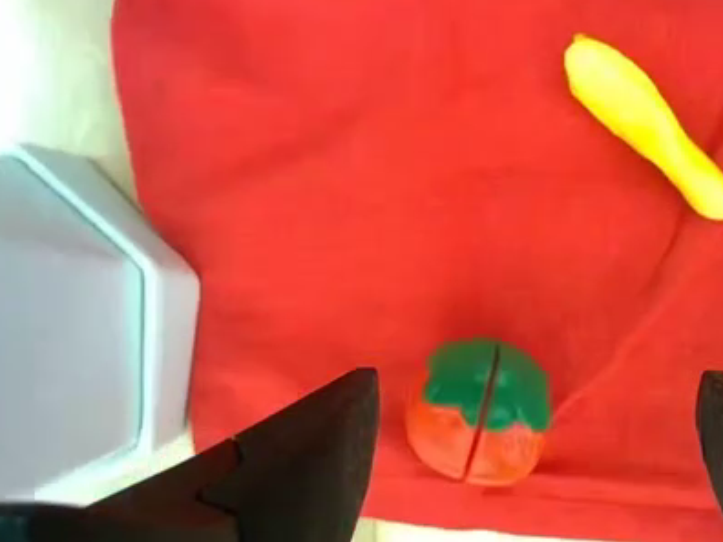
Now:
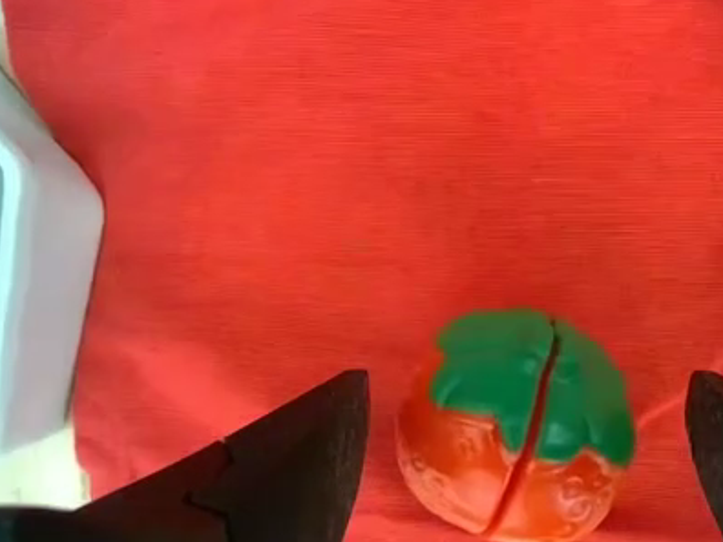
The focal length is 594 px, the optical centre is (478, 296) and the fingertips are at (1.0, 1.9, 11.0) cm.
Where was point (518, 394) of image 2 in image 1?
[474, 392]
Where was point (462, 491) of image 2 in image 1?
[445, 453]
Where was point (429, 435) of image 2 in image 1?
[424, 421]
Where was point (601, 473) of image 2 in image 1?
[528, 437]
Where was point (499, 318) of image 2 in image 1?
[462, 346]
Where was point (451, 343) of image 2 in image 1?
[434, 363]
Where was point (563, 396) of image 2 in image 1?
[501, 392]
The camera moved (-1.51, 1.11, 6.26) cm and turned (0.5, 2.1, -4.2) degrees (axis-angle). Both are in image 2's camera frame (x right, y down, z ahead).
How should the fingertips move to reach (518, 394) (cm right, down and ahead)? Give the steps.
Match in image 1: (474, 392)
Lens distortion: small
Corrected for the turn = (474, 392) rotated by (-0.5, -2.1, 4.2) degrees = (445, 396)
Parallax in x = 445 - 518 = -73 px
Pixels from centre = 445 - 478 = -33 px
Depth = (focal length * move right - pixels from centre * move ahead) / parallax = (594 * (-1.51) - (-33) * 6.26) / (-73) = (-896.94 - (-206.58)) / (-73) = -690.36 / (-73) = 9.5 cm
Right of the camera = (x - centre x) * depth / focal length = (518 - 478) * 9.5 / 594 = 0.6 cm
Down from the camera = (y - centre y) * depth / focal length = (394 - 296) * 9.5 / 594 = 1.6 cm
From the fingertips = (right, down, depth) - fingertips = (0.6, 1.6, 9.5) - (1.0, 1.9, 11.0) = (-0.4, -0.3, -1.5) cm
Between the fingers? yes
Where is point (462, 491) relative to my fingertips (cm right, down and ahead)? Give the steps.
Match in image 1: (445, 453)
Lens distortion: small
Corrected for the turn = (445, 453) rotated by (-0.5, -2.1, 4.2) degrees = (411, 455)
Parallax in x = 411 - 462 = -51 px
Pixels from centre = 411 - 478 = -67 px
Depth = (focal length * move right - pixels from centre * move ahead) / parallax = (594 * (-1.51) - (-67) * 6.26) / (-51) = (-896.94 - (-419.42)) / (-51) = -477.52 / (-51) = 9.4 cm
Right of the camera = (x - centre x) * depth / focal length = (462 - 478) * 9.4 / 594 = -0.3 cm
Down from the camera = (y - centre y) * depth / focal length = (491 - 296) * 9.4 / 594 = 3.1 cm
From the fingertips = (right, down, depth) - fingertips = (-0.3, 3.1, 9.4) - (1.0, 1.9, 11.0) = (-1.3, 1.2, -1.6) cm
Between the fingers? yes
